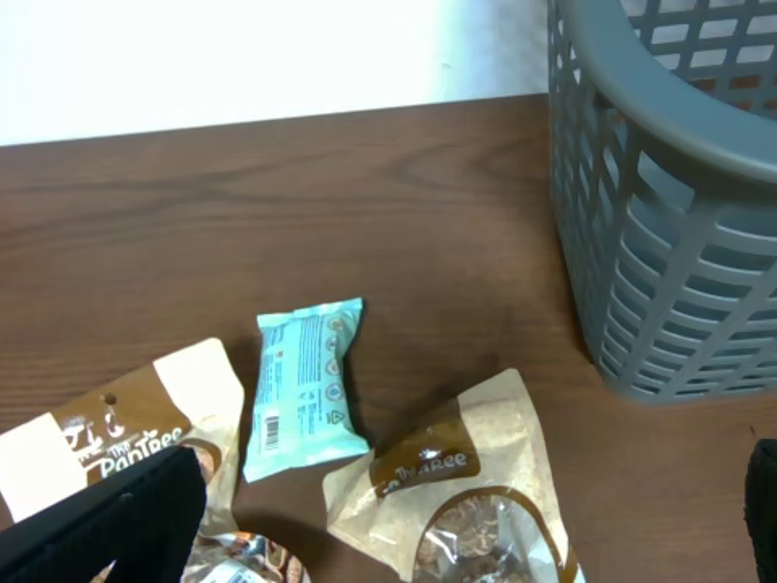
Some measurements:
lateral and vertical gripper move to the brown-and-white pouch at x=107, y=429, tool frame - left 22.6 centimetres / down 16.1 centimetres
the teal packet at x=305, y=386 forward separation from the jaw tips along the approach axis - 23.1 centimetres
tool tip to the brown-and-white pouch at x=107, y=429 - 34.0 centimetres
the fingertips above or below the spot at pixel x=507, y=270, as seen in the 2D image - below
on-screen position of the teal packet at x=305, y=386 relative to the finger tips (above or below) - above
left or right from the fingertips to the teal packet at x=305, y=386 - left
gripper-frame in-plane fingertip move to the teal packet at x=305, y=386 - left 10.2 centimetres / down 14.9 centimetres
